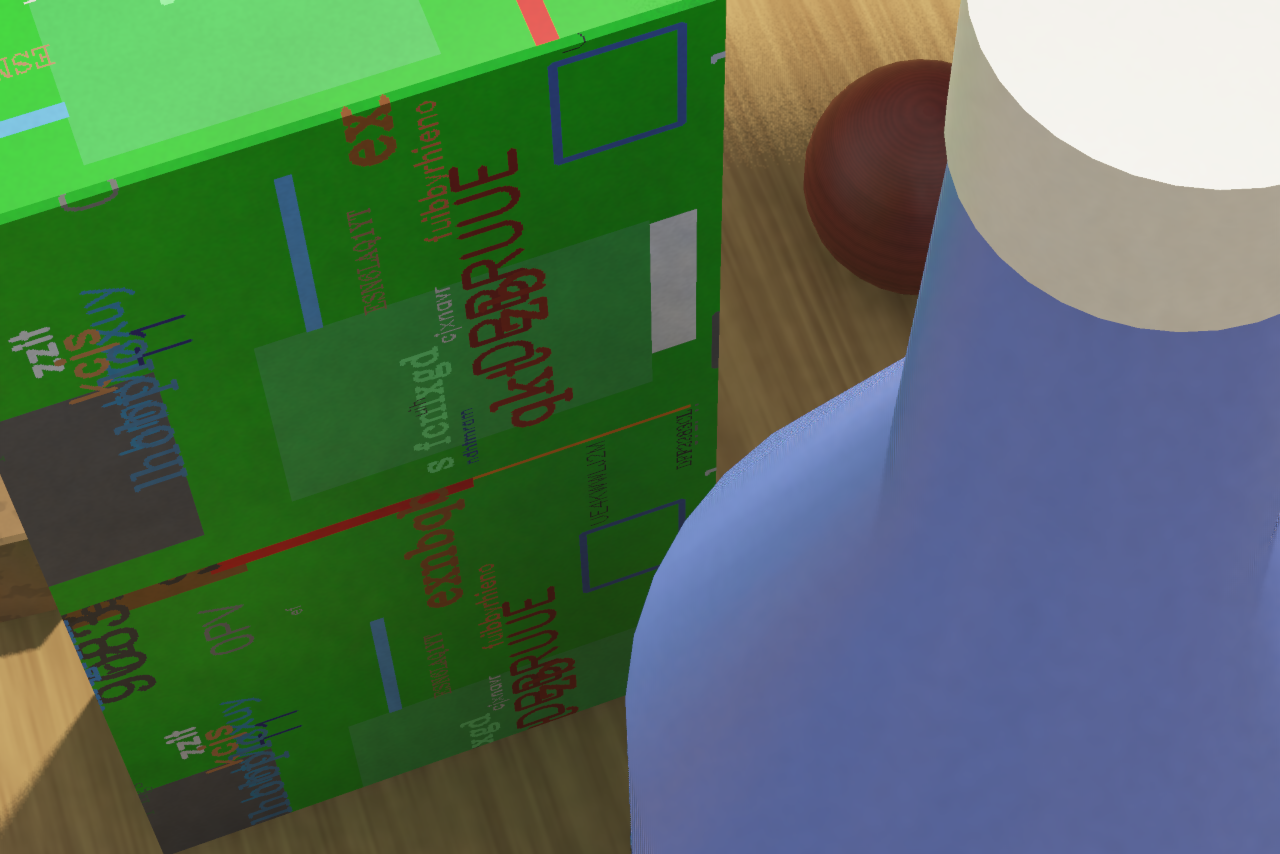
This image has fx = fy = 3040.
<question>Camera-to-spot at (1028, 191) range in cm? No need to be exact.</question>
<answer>19 centimeters</answer>
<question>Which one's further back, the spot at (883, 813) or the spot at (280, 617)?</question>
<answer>the spot at (280, 617)</answer>
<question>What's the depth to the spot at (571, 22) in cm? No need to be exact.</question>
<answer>33 centimeters</answer>
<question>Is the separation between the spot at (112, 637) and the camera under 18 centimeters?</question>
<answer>no</answer>
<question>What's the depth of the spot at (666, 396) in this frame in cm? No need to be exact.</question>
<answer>41 centimeters</answer>
